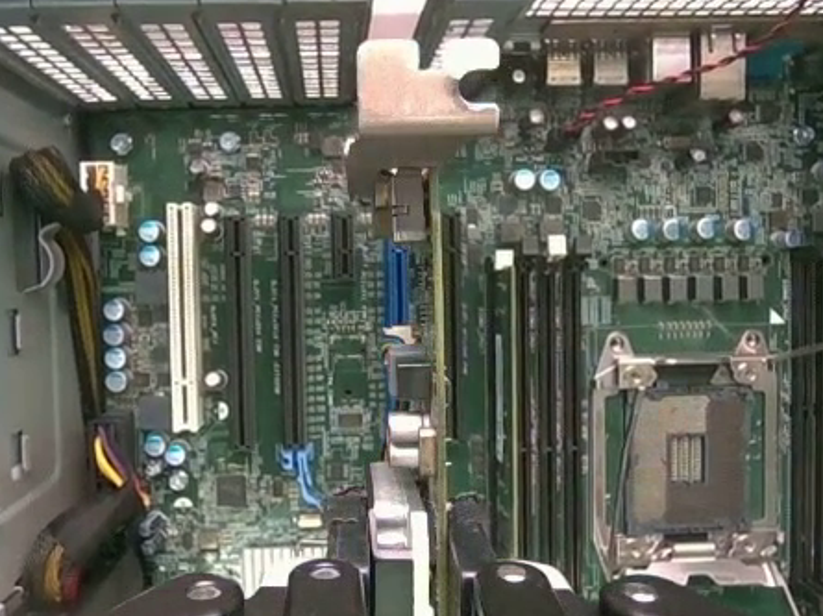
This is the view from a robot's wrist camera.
Prompt: Find an empty processor socket and give the pixel.
Response: (690,467)

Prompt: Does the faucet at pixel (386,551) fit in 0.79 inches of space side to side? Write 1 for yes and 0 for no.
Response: There isn't a faucet in this view.

Prompt: Give a pixel on the motherboard, and its distance along the optical axis in inches.
Response: (326,330), 11 inches

